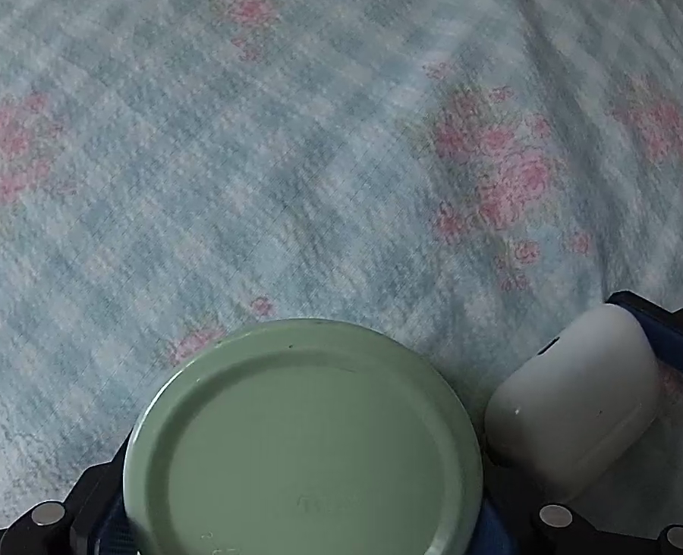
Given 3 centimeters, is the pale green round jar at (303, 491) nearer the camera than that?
Nope

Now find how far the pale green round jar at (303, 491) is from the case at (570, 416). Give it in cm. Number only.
6.2

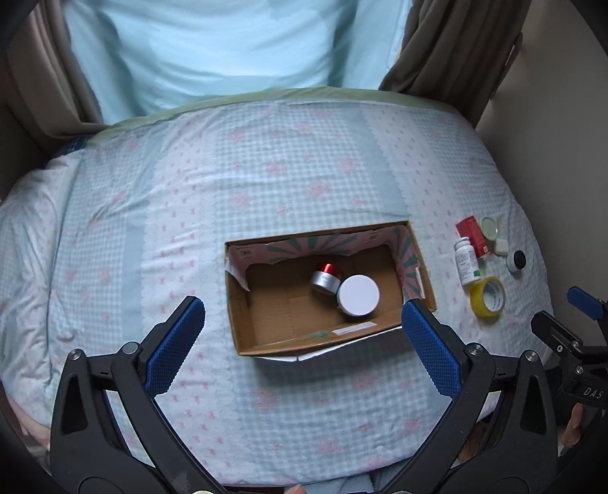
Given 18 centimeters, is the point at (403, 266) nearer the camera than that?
Nope

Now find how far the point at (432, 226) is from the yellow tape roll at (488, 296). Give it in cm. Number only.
24.0

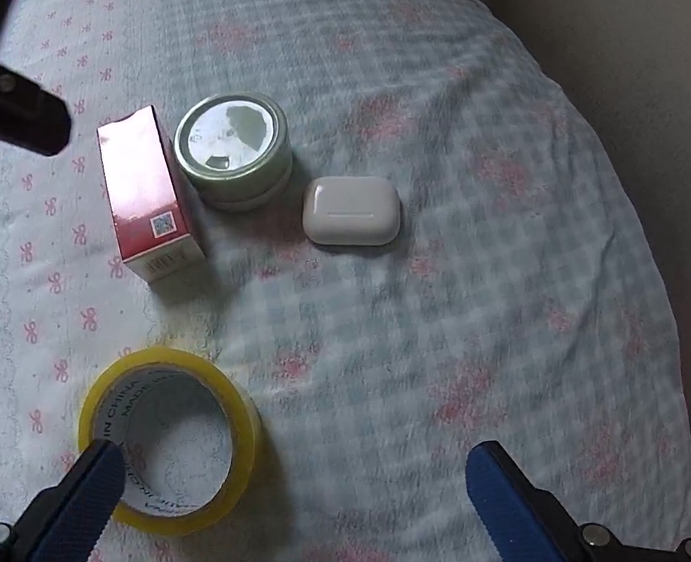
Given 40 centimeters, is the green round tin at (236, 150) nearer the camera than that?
Yep

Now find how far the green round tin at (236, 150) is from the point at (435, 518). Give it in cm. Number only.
23.8

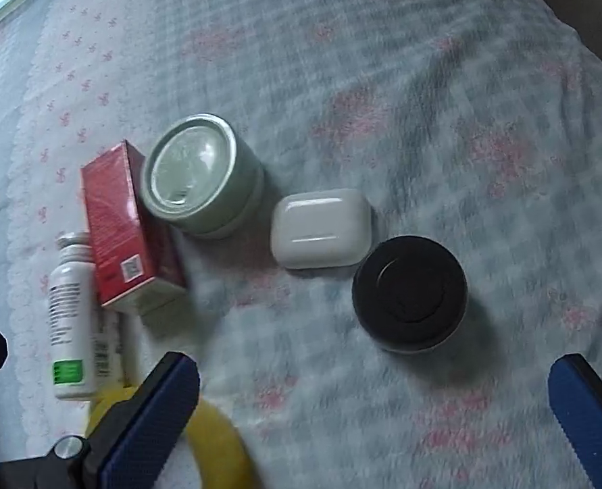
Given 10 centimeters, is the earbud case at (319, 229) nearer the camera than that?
Nope

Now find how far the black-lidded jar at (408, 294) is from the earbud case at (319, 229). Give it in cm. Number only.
6.8

